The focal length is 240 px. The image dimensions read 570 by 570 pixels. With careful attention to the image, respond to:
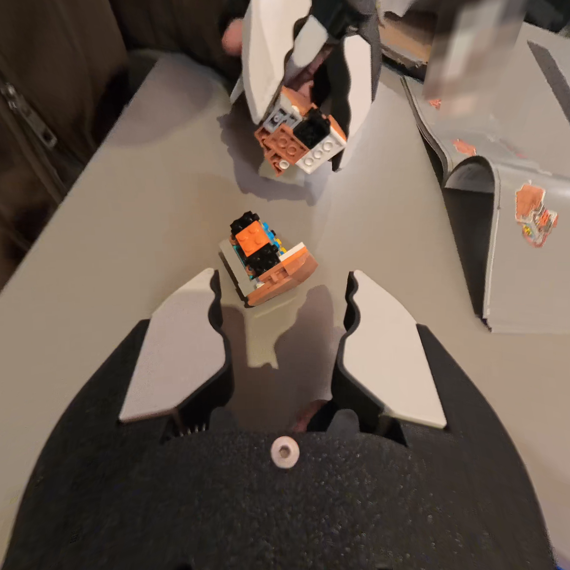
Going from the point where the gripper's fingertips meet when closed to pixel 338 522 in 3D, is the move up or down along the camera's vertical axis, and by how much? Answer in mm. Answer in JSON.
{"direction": "down", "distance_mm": 49}

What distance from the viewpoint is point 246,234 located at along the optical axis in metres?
0.14

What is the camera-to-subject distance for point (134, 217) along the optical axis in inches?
7.02

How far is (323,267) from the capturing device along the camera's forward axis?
0.19 m

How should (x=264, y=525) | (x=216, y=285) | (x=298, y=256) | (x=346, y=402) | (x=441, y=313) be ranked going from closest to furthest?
1. (x=264, y=525)
2. (x=346, y=402)
3. (x=216, y=285)
4. (x=298, y=256)
5. (x=441, y=313)

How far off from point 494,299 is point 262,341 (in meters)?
0.19

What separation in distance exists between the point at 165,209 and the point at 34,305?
0.332 ft

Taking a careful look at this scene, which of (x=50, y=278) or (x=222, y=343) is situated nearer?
(x=222, y=343)

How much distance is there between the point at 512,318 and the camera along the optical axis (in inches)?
7.96

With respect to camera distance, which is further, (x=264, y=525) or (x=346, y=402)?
(x=346, y=402)

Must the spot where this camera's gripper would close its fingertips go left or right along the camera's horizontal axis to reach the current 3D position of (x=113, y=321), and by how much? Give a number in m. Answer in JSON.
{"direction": "left", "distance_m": 0.107}

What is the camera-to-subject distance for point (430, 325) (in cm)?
19.1

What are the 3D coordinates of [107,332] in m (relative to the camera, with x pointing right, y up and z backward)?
(-0.109, -0.029, -0.146)

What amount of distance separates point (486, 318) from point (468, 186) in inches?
5.72

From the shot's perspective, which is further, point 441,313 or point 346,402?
point 441,313

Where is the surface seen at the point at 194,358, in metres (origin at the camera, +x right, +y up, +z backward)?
(-0.028, -0.023, -0.074)

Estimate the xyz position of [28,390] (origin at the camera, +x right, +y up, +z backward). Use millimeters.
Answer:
(-138, -57, -129)

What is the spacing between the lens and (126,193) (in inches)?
7.27

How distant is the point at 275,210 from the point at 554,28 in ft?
8.03

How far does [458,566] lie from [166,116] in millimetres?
304

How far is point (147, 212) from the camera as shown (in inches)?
7.16

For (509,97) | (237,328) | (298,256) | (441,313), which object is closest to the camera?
(298,256)

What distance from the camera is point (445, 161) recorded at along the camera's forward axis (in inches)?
9.86

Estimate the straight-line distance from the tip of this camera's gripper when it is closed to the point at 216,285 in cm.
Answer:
4.4

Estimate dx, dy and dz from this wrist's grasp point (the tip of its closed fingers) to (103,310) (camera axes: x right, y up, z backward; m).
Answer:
(-0.114, -0.024, -0.006)

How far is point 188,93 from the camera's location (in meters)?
0.24

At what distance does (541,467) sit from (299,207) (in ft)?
0.85
